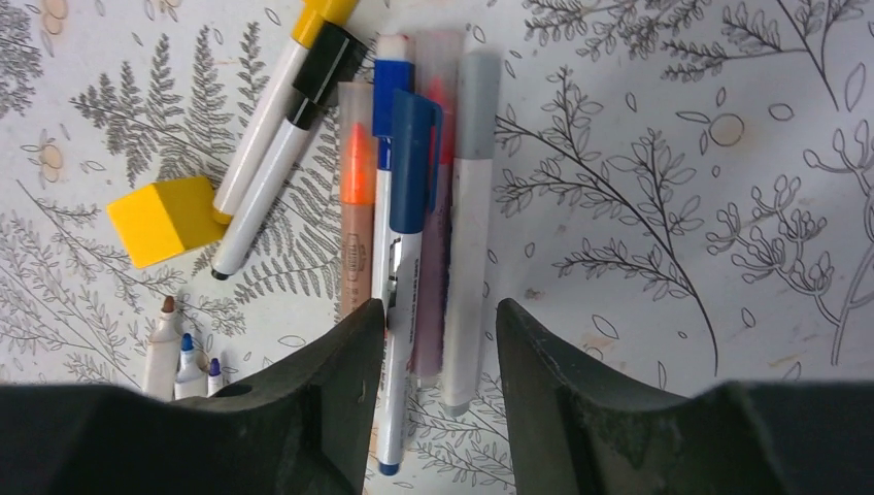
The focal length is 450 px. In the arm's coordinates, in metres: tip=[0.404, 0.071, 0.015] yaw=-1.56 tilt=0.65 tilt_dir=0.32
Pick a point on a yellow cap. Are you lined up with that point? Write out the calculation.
Yellow cap: pixel (307, 30)
Where the gripper would land if lowered vertically: (440, 305)
Offset right in the picture: about -0.042 m
Offset up in the picture: about 0.087 m
Picture right, in the arm's axes = (cos(yaw), sin(yaw)) = (cos(-1.56), sin(-1.56)) = (0.011, -1.000)
Picture up, in the arm's axes = (-sin(yaw), cos(yaw)) = (1.000, 0.011)
Move = offset right * picture right + offset up * picture up = -0.042 * (0.011, -1.000) + 0.087 * (1.000, 0.011) = (0.087, 0.043) m
Target = tip + move = (0.404, 0.071) + (0.087, 0.043) = (0.491, 0.114) m
Distance to move = sqrt(0.087^2 + 0.043^2) = 0.097 m
Lined up (within 0.02 m)? 0.097 >= 0.02, so no
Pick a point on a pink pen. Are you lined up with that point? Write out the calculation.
Pink pen: pixel (438, 43)
Where the gripper would land if lowered vertically: (440, 305)
Offset right in the picture: about -0.002 m
Offset up in the picture: about 0.083 m
Picture right, in the arm's axes = (cos(yaw), sin(yaw)) = (cos(-1.56), sin(-1.56)) = (0.011, -1.000)
Picture up, in the arm's axes = (-sin(yaw), cos(yaw)) = (1.000, 0.011)
Move = offset right * picture right + offset up * picture up = -0.002 * (0.011, -1.000) + 0.083 * (1.000, 0.011) = (0.083, 0.003) m
Target = tip + move = (0.404, 0.071) + (0.083, 0.003) = (0.487, 0.074) m
Distance to move = sqrt(0.083^2 + 0.003^2) = 0.083 m
Lined up (within 0.02 m)? 0.083 >= 0.02, so no
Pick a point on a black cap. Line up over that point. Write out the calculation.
Black cap: pixel (335, 57)
Where the gripper would land if lowered vertically: (440, 305)
Offset right in the picture: about -0.032 m
Offset up in the picture: about 0.078 m
Picture right, in the arm's axes = (cos(yaw), sin(yaw)) = (cos(-1.56), sin(-1.56)) = (0.011, -1.000)
Picture up, in the arm's axes = (-sin(yaw), cos(yaw)) = (1.000, 0.011)
Move = offset right * picture right + offset up * picture up = -0.032 * (0.011, -1.000) + 0.078 * (1.000, 0.011) = (0.078, 0.033) m
Target = tip + move = (0.404, 0.071) + (0.078, 0.033) = (0.482, 0.104) m
Distance to move = sqrt(0.078^2 + 0.033^2) = 0.085 m
Lined up already (within 0.02 m)? 0.085 >= 0.02, so no
